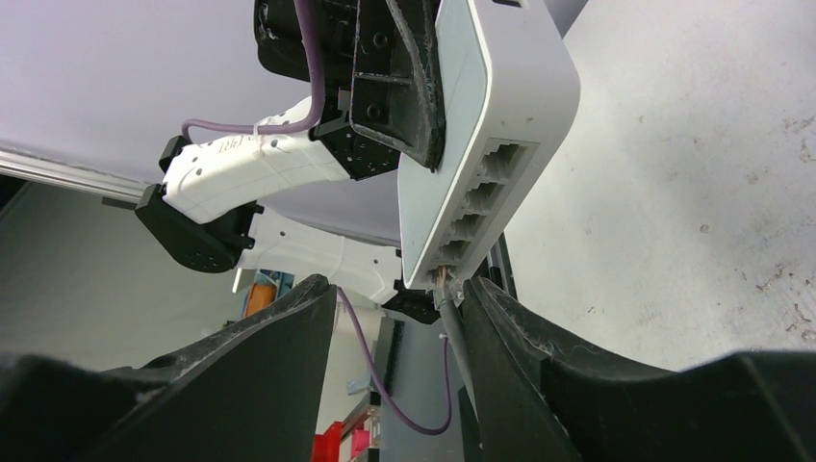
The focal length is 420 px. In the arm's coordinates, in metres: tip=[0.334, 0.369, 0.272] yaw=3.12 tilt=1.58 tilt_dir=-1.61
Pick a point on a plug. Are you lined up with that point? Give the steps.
Plug: pixel (444, 281)
Where the gripper would land if lowered straight down: (417, 286)
Error right in the image ≈ 0.008 m
Error up in the image ≈ -0.001 m
Image right, in the arm's axes = (cos(yaw), sin(yaw)) = (cos(3.12), sin(3.12)) = (-1.000, 0.022)
Image up, in the arm's axes = (-sin(yaw), cos(yaw)) = (-0.022, -1.000)
Move = error right * image right + error up * image up = 0.008 * (-1.000, 0.022) + (-0.001) * (-0.022, -1.000) = (-0.008, 0.001) m
Target = tip + move = (0.334, 0.369) + (-0.008, 0.001) = (0.326, 0.370) m
Length of the move = sqrt((-0.008)^2 + 0.001^2) = 0.008 m
Lined up (within 0.02 m)? 0.008 < 0.02, so yes
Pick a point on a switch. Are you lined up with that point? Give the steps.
Switch: pixel (491, 115)
Where the gripper would land if lowered straight down: (417, 286)
Error right in the image ≈ 0.074 m
Error up in the image ≈ -0.003 m
Image right, in the arm's axes = (cos(yaw), sin(yaw)) = (cos(3.12), sin(3.12)) = (-1.000, 0.022)
Image up, in the arm's axes = (-sin(yaw), cos(yaw)) = (-0.022, -1.000)
Move = error right * image right + error up * image up = 0.074 * (-1.000, 0.022) + (-0.003) * (-0.022, -1.000) = (-0.074, 0.005) m
Target = tip + move = (0.334, 0.369) + (-0.074, 0.005) = (0.260, 0.374) m
Length of the move = sqrt((-0.074)^2 + 0.005^2) = 0.074 m
Lined up (within 0.02 m)? 0.074 >= 0.02, so no
